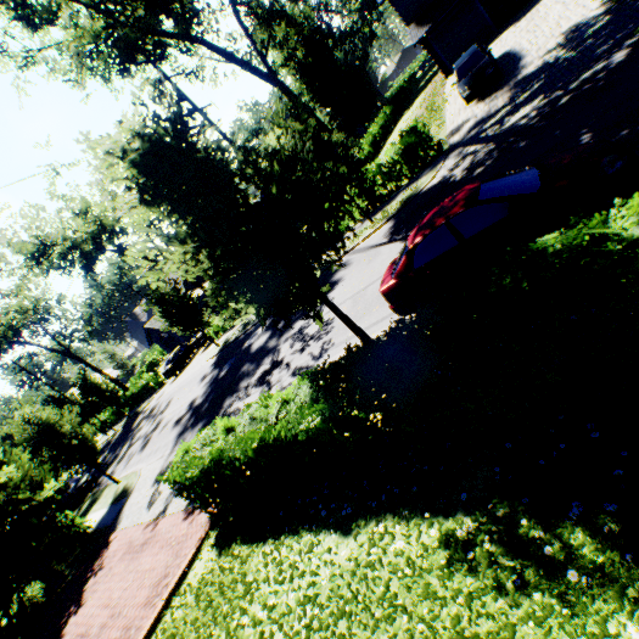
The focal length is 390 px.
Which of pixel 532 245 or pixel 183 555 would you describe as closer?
pixel 532 245

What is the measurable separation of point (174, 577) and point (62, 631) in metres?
5.78

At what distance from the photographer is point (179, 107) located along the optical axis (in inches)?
269

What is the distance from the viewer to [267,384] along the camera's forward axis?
46.5 feet

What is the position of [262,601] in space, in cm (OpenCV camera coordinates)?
(-88, 432, 595)

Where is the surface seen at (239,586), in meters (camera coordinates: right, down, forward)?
(-1.40, 4.63, 6.74)

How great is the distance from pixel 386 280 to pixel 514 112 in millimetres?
10548

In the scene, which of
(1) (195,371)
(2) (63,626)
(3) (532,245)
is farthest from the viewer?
(1) (195,371)

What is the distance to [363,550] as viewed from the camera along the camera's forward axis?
532cm

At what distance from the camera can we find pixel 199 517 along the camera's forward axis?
10.6m

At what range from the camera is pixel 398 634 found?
13.3 ft

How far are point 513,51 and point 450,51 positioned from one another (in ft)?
31.9

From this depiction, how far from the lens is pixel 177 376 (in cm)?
3454

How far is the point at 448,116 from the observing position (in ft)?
70.5

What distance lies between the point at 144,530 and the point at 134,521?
1.95 metres

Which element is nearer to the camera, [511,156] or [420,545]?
[420,545]

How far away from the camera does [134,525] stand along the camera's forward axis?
14.4 m

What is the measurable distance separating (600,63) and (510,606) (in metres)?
14.6

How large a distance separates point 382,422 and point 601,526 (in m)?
2.77

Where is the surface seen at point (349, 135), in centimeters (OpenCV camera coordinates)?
(459, -2814, 5975)

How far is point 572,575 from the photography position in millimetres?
3303

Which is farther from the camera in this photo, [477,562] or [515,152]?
[515,152]

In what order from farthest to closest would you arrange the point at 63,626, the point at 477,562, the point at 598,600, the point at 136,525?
the point at 136,525 → the point at 63,626 → the point at 477,562 → the point at 598,600
